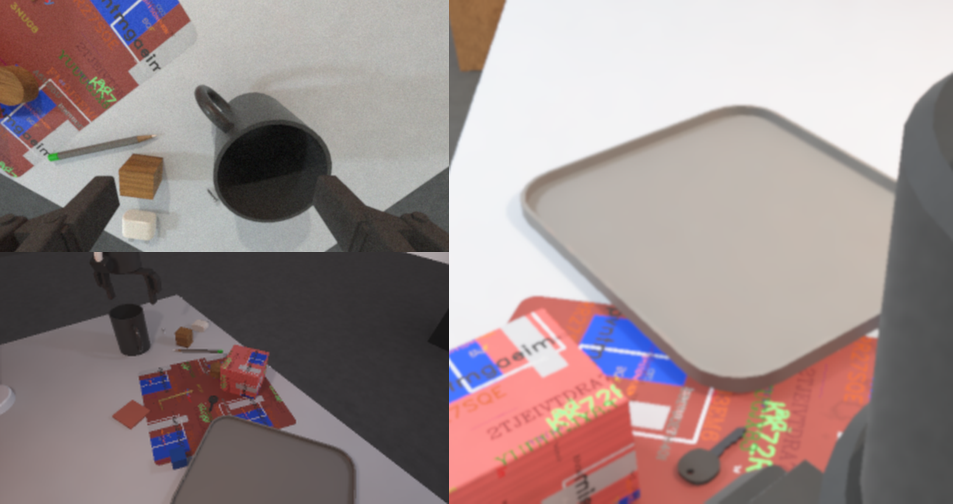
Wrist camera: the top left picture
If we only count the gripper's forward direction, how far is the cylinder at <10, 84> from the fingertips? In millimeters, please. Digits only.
135

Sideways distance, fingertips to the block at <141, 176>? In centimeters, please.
left by 8.1

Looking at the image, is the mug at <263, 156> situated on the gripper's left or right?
right

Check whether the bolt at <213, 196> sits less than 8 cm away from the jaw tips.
No

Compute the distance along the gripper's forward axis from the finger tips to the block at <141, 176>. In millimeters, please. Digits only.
112

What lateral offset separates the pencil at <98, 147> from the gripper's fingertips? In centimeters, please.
left by 13.8

